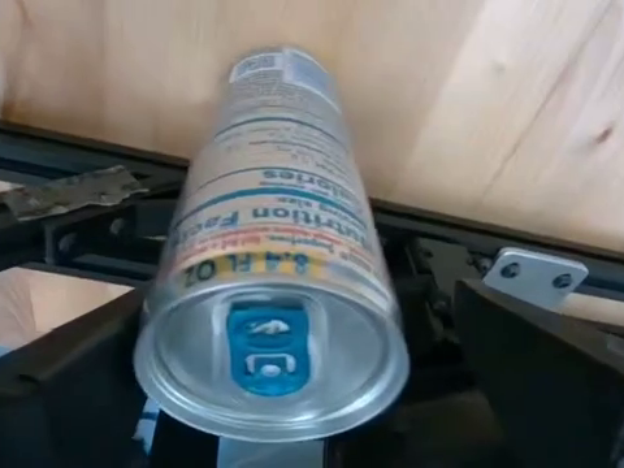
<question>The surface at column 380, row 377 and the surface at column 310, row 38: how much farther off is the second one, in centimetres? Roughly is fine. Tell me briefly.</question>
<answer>Approximately 8 centimeters.</answer>
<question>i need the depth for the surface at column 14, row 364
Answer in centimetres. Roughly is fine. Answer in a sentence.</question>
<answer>The camera is 6 centimeters from the surface at column 14, row 364.</answer>
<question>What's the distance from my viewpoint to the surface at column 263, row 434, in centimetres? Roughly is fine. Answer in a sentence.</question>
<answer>That's 9 centimeters.</answer>
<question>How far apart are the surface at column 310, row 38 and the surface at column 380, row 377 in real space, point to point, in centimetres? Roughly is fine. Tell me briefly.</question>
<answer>About 14 centimeters.</answer>
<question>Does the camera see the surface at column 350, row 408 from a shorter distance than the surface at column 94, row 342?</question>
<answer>no</answer>
